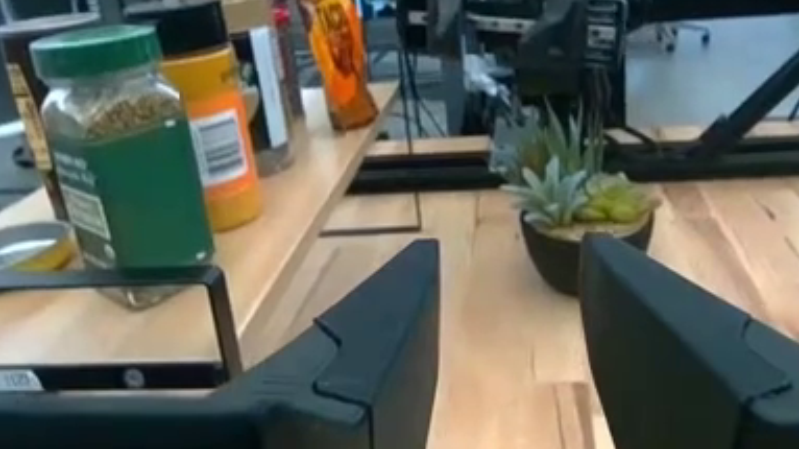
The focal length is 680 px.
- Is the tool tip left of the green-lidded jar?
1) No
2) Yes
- 1)
